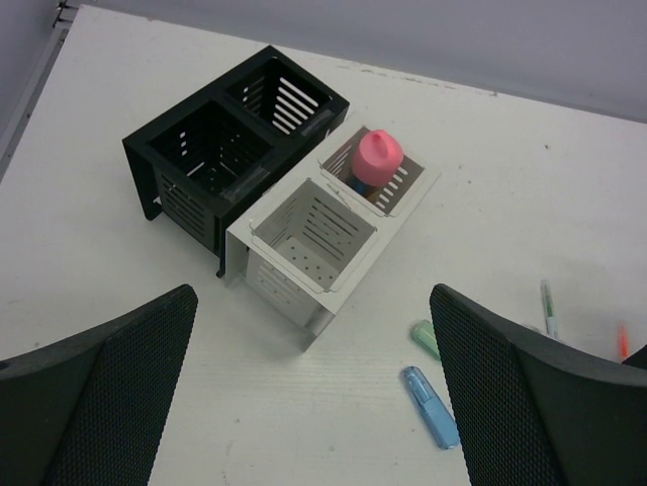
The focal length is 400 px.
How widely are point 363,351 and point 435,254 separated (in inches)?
6.31

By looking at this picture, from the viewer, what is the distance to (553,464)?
0.072 meters

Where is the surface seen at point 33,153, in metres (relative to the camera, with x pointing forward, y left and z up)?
(0.429, 0.326, 0.102)

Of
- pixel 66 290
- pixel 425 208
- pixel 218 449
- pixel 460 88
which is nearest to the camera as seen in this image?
pixel 218 449

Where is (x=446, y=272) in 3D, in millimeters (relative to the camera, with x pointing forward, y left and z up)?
(487, -144, -33)

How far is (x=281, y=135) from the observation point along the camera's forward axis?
354 mm

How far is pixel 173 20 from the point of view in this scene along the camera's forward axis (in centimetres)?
58.2

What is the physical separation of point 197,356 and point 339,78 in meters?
0.447

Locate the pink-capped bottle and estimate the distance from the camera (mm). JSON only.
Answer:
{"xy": [377, 157], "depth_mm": 346}

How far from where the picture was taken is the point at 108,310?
0.376 meters

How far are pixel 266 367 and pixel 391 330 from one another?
0.142 m

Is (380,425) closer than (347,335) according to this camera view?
Yes

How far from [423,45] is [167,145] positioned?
48.9 cm

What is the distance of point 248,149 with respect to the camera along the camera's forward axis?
0.375 meters

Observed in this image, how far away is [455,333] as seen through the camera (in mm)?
123

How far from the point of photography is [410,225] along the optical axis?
50.7 cm

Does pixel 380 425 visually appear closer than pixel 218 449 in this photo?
No

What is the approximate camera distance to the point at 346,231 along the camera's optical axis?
36.3 cm
